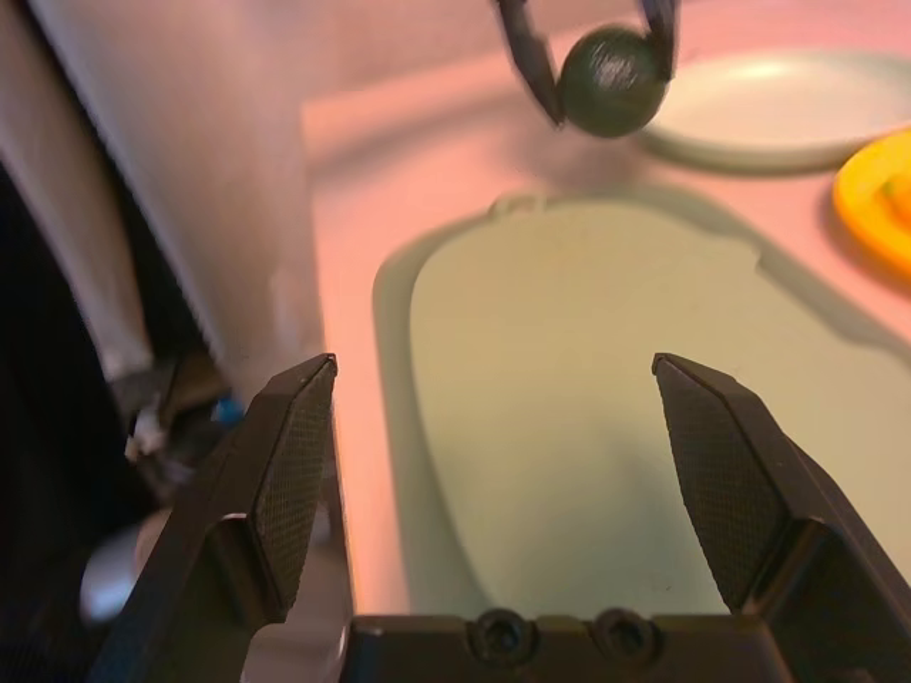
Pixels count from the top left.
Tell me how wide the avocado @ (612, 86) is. 5.2 cm.
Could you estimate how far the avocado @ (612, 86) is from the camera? 29.1 cm.
